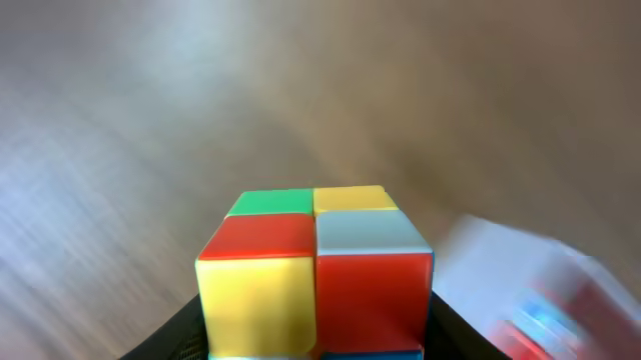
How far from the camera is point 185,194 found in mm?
235

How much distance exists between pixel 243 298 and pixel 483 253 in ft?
0.852

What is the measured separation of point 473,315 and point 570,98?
0.206 metres

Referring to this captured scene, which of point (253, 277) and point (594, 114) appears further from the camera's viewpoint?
point (594, 114)

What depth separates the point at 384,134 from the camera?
0.255 metres

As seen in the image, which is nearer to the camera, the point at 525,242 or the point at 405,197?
the point at 405,197

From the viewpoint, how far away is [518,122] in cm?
27.2

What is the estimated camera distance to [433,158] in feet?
0.861

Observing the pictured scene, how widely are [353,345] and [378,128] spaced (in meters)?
0.200

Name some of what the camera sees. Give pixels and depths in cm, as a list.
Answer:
- small colour cube [315,265]: 7.0 cm

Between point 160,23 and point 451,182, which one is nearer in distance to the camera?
point 160,23

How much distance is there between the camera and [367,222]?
83 millimetres

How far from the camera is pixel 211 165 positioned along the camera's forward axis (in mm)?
236

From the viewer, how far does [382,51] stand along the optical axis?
0.819ft

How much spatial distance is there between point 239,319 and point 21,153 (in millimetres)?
238

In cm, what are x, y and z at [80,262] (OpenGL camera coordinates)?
(-16.9, -5.8, -22.7)

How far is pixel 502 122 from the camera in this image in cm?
27.0

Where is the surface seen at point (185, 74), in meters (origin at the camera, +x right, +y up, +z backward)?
(-0.095, 0.075, -0.229)
